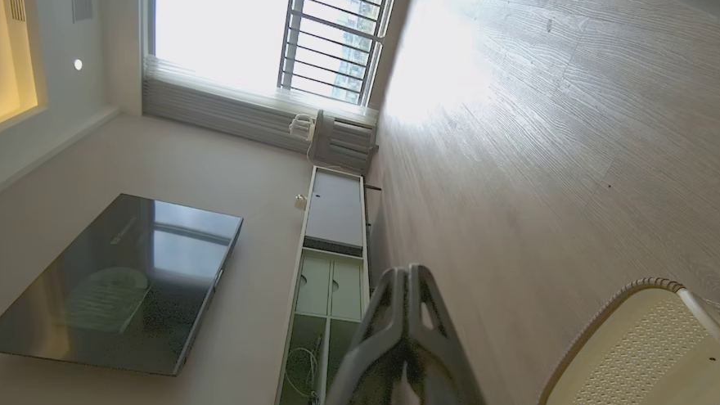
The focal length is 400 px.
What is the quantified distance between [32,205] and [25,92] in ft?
3.075

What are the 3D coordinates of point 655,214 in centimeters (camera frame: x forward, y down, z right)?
(55.8, 1.8, 44.1)

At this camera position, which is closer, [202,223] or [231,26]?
[202,223]

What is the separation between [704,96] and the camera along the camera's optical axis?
0.510 m

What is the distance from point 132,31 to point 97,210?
69.25 inches

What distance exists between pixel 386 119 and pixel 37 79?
2.345 m

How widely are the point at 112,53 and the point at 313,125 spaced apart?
1.829 m

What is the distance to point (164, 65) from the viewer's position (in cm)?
371.7

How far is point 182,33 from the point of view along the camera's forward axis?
3.681 meters

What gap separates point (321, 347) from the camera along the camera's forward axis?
1.647 m

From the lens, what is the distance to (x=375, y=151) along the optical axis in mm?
3277

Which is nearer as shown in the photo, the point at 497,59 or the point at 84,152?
the point at 497,59

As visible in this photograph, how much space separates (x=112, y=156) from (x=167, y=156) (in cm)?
34.5

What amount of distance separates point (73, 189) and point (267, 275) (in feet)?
4.578

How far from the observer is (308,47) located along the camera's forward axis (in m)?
3.635

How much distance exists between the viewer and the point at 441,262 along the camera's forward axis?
1.404 m

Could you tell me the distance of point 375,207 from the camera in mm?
2825

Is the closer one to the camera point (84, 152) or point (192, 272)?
point (192, 272)

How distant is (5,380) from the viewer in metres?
1.575

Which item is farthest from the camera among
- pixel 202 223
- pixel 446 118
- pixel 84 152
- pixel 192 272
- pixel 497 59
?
pixel 84 152

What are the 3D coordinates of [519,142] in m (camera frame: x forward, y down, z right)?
(1.014, -0.154, 0.414)

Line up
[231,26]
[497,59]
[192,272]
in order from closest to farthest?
1. [497,59]
2. [192,272]
3. [231,26]

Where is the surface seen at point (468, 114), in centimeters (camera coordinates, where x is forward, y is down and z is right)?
(142.8, -31.7, 39.0)
